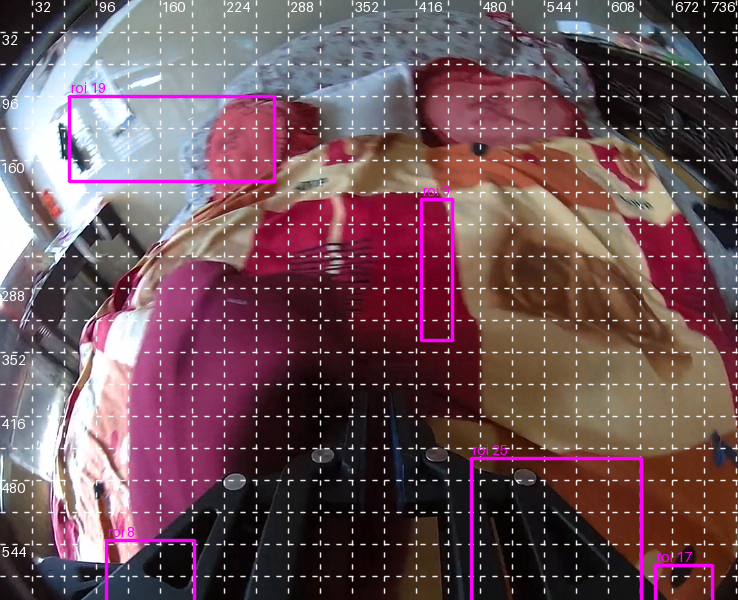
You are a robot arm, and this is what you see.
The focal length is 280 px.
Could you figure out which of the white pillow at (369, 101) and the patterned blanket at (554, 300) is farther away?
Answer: The white pillow.
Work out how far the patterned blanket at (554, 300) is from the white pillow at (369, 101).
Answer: Approximately 23.0 inches.
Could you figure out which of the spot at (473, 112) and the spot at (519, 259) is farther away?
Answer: The spot at (473, 112).
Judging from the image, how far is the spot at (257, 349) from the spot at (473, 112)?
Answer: Approximately 26.9 inches.
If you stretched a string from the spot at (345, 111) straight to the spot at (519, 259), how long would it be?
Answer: Approximately 21.3 inches.
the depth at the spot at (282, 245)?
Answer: Approximately 13.7 inches.
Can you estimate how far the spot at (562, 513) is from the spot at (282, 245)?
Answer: Approximately 14.6 inches.
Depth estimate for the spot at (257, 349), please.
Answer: Approximately 3.9 inches.
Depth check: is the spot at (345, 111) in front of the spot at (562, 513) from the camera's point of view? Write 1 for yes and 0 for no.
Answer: 0
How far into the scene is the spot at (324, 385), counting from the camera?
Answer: Approximately 4.0 inches.
